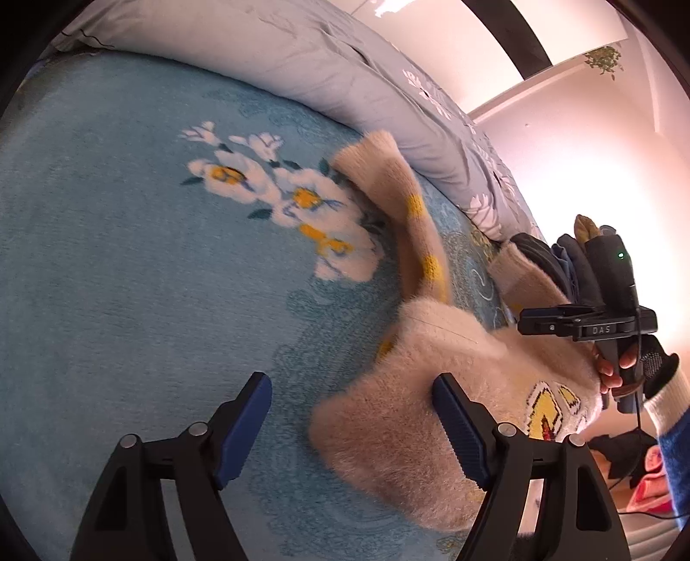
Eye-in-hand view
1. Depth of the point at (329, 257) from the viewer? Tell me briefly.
Depth: 7.1 inches.
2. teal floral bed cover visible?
Yes.
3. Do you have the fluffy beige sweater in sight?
Yes.
